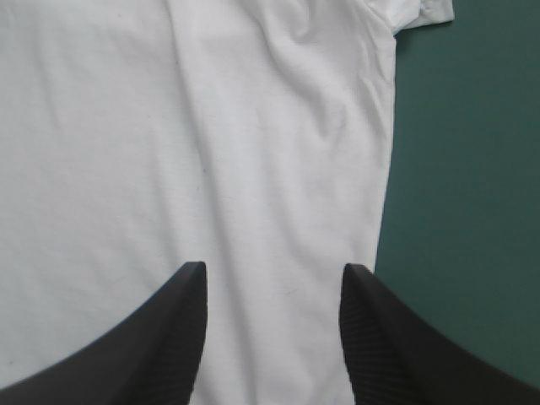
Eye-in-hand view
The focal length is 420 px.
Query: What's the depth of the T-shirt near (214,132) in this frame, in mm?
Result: About 322 millimetres from the camera.
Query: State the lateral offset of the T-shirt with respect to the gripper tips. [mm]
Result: Close to 44 millimetres left.
